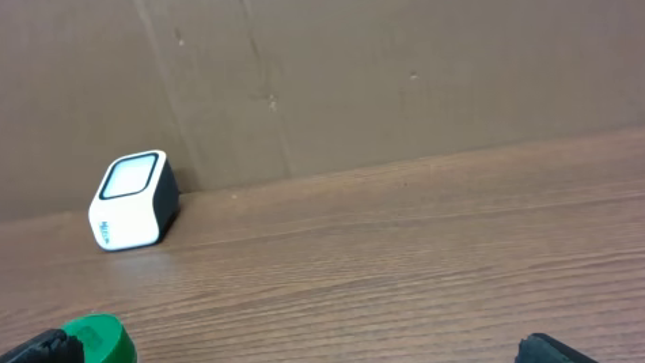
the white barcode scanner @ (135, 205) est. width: 0.118 metres
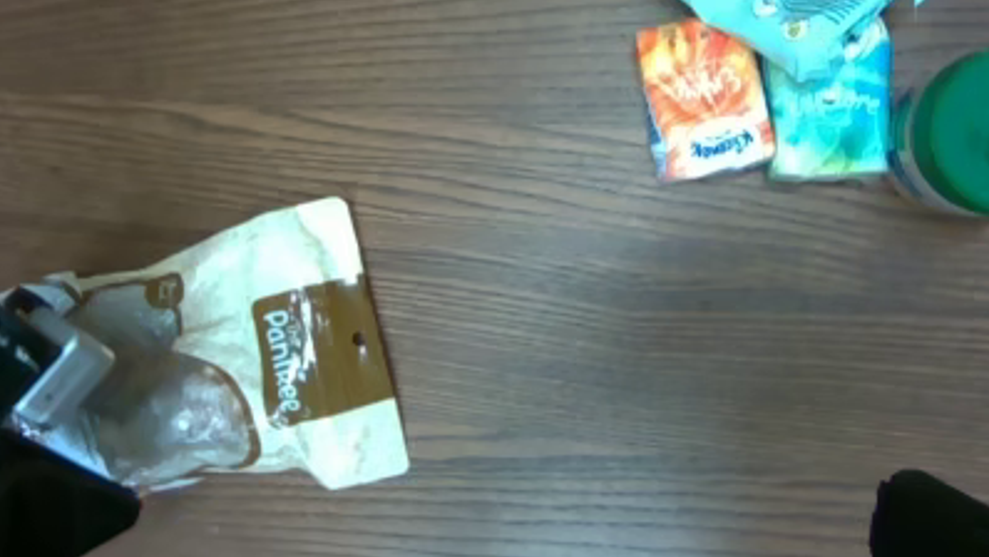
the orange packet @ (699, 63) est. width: 0.052 metres
